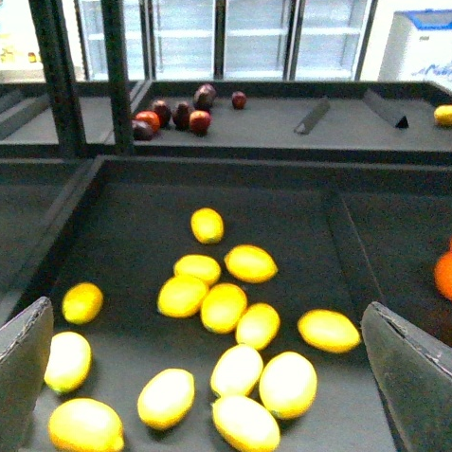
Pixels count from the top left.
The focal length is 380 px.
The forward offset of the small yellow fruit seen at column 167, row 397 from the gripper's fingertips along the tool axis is 21.8 centimeters.
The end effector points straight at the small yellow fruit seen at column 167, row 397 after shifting 2.0 centimeters to the left and 33.7 centimeters down.
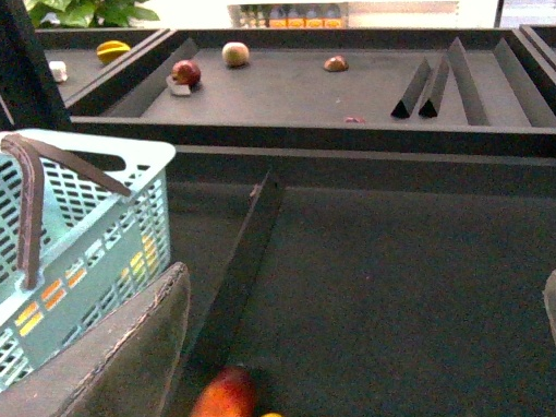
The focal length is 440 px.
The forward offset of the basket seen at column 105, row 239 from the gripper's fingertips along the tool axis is 28.4 centimeters.
